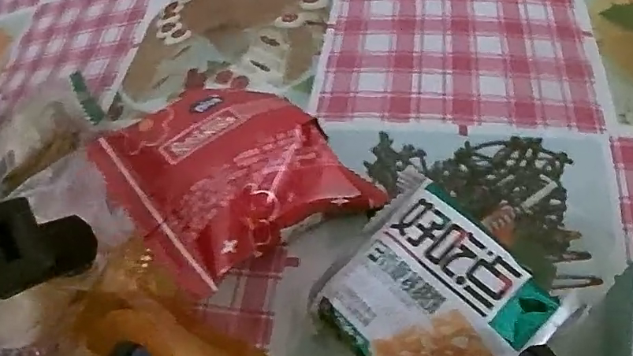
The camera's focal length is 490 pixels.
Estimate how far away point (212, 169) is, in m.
0.138
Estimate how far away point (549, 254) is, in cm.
15.3
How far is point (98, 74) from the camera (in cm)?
24.9
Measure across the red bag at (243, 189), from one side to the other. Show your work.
Real size ~ 5.9 cm
Edge pixels: (193, 91), (273, 246)
Size in pixels = sqrt((273 - 193)**2 + (246 - 91)**2) = 174 px
